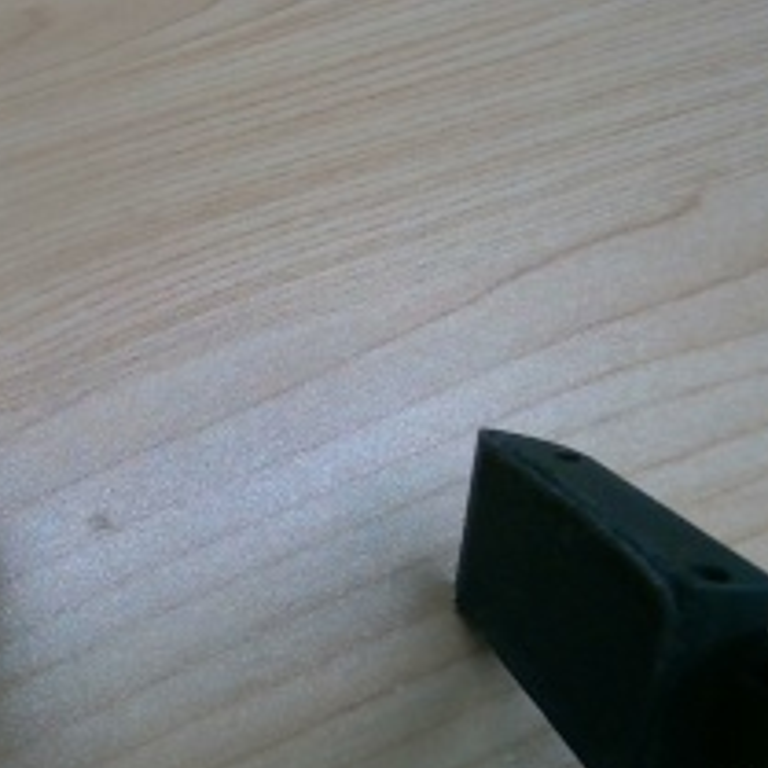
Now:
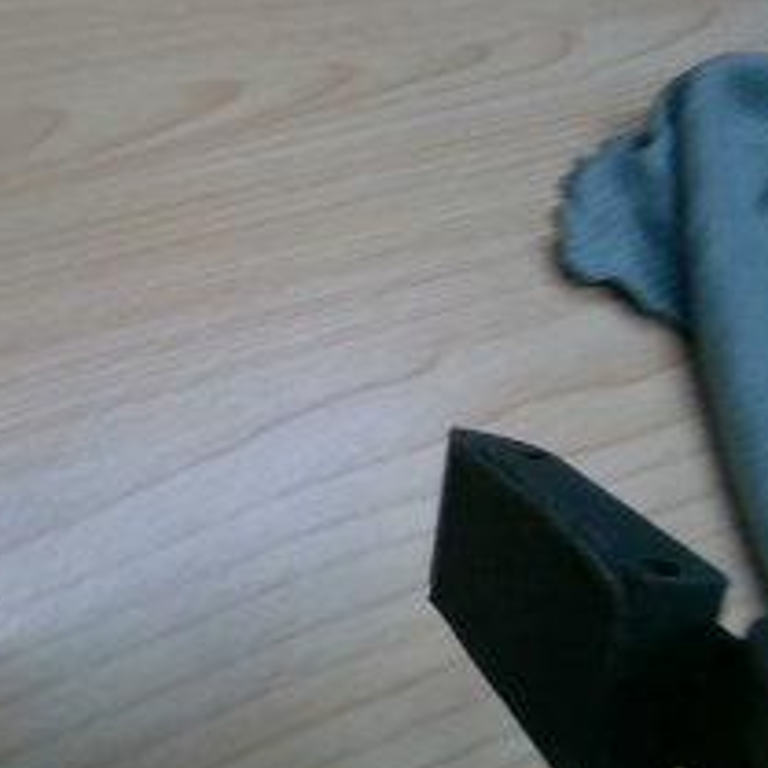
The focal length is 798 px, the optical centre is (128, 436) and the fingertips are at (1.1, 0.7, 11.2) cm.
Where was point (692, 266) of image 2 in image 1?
out of view
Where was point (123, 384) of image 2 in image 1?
[337, 241]
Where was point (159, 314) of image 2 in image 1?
[368, 168]
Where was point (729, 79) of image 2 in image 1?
out of view
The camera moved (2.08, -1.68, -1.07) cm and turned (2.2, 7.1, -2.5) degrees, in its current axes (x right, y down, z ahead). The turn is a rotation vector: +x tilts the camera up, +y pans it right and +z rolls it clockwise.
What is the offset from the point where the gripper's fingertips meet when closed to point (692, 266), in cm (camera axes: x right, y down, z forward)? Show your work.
In image 1: out of view, so can't triangulate
Estimated depth ≈ 18.1 cm
Right of the camera = (x - centre x) · depth / focal length = (692 - 128) · 18.1 / 798 = 12.8 cm
Down from the camera = (y - centre y) · depth / focal length = (266 - 436) · 18.1 / 798 = -3.9 cm
From the fingertips = (right, down, depth) - fingertips = (12.8, -3.9, 18.1) - (1.1, 0.7, 11.2) = (11.7, -4.6, 6.9) cm
Is that point where the fingertips would close? no
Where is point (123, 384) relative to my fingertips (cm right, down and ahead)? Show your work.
In image 1: (337, 241)
Lens distortion: small
With the camera's turn undone = (337, 241) rotated by (-2.2, -7.1, 2.5) degrees = (240, 284)
Parallax in x = 240 - 123 = 117 px
Pixels from centre = 240 - 128 = 112 px
Depth = (focal length · move right - pixels from centre · move ahead) / parallax = (798 · 2.08 - 112 · (-1.07)) / 117 = (1659.84 - (-119.84)) / 117 = 1779.68 / 117 = 15.2 cm
Right of the camera = (x - centre x) · depth / focal length = (123 - 128) · 15.2 / 798 = -0.1 cm
Down from the camera = (y - centre y) · depth / focal length = (384 - 436) · 15.2 / 798 = -1.0 cm
From the fingertips = (right, down, depth) - fingertips = (-0.1, -1.0, 15.2) - (1.1, 0.7, 11.2) = (-1.2, -1.7, 4.0) cm
Is that point where the fingertips would close? no
